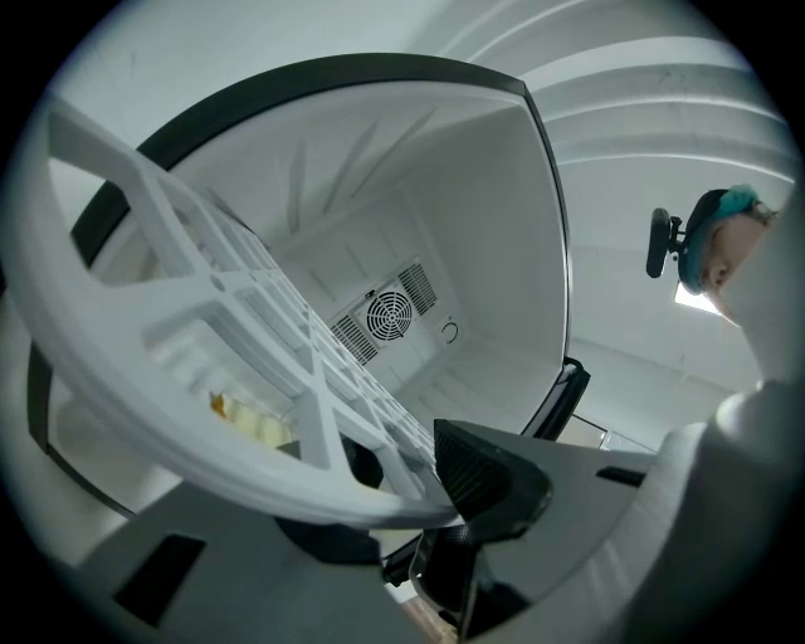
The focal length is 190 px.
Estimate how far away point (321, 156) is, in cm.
7.3
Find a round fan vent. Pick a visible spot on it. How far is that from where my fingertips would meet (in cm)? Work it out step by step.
Where the fingertips would meet: pixel (417, 411), depth: about 11.0 cm
Round fan vent: pixel (390, 313), depth: about 30.8 cm
Forward = object depth - fingertip depth = 30.8 - 11.0 = 19.8 cm
Right of the fingertips: about -3.1 cm
Down from the fingertips: about -7.1 cm
Distance = sqrt(forward^2 + right^2 + down^2) = sqrt(19.8^2 + (-3.1)^2 + (-7.1)^2) = 21.3 cm
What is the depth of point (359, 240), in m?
0.252
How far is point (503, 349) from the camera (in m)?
0.344
